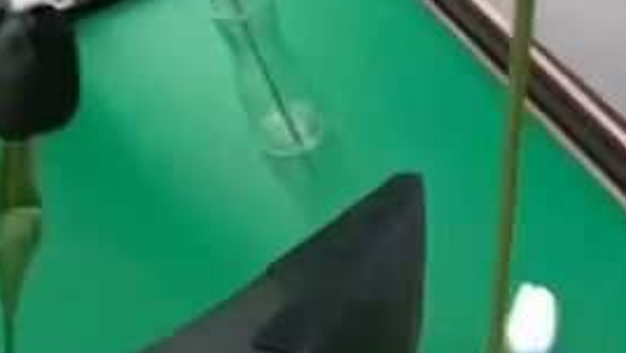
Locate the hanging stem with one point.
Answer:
[512,132]

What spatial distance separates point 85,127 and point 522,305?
426 millimetres

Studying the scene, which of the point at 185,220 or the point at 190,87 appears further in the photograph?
the point at 190,87

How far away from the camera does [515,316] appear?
45.7cm

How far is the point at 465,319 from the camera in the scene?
19.70 inches

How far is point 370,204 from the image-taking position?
0.307 ft

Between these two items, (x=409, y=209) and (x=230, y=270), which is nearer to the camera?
(x=409, y=209)

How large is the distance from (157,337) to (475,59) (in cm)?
32.7

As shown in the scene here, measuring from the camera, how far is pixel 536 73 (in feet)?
1.963

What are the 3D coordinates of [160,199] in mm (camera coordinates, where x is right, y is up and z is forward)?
(-116, -16, 636)

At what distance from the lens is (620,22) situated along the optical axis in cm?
174.5

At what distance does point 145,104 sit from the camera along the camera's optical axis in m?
0.708

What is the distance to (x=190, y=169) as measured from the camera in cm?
64.6

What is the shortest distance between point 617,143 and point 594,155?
20mm

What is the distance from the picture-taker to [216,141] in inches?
25.88

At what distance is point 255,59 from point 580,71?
1.321 metres

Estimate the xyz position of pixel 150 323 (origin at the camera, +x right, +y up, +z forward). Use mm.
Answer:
(-106, -99, 566)

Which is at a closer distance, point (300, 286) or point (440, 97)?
point (300, 286)
